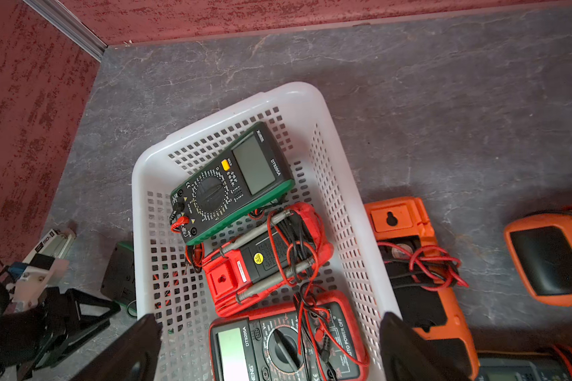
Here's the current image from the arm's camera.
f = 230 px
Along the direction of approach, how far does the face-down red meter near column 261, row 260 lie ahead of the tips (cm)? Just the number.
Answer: 15.5
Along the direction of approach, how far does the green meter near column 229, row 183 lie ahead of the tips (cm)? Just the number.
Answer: 20.0
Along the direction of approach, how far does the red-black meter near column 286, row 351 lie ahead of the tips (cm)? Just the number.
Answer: 9.5
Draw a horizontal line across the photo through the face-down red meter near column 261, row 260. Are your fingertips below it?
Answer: yes
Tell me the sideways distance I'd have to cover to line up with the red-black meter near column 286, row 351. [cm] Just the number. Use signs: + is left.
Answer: -2.2
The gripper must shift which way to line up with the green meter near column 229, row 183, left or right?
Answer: left
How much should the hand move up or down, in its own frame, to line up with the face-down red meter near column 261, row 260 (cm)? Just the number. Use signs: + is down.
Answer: 9.9
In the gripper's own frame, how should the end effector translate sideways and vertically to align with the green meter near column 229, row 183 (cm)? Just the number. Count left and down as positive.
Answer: 4.8, 2.4
